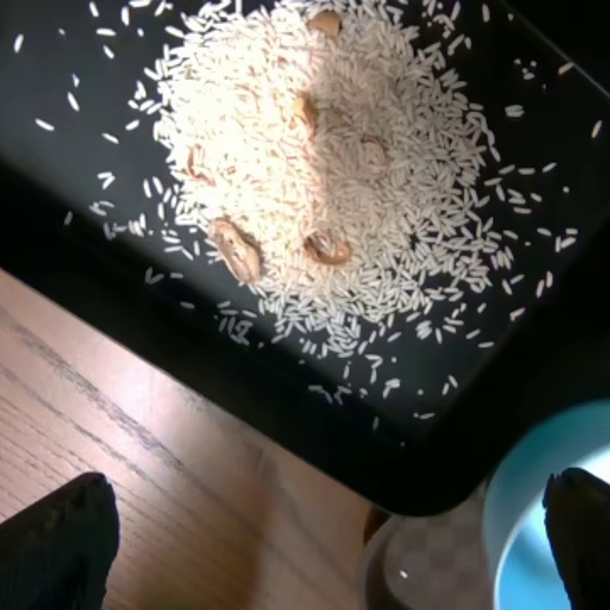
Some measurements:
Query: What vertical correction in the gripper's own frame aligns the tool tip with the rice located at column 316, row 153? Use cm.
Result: Up 3.2 cm.
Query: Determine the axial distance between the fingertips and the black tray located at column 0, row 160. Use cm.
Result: 14.1 cm.
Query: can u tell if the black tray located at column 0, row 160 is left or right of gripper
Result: Left.
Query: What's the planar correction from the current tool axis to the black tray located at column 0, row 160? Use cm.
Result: Left 12.5 cm and up 3.0 cm.
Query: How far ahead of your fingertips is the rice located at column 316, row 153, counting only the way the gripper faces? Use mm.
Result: 143 mm.
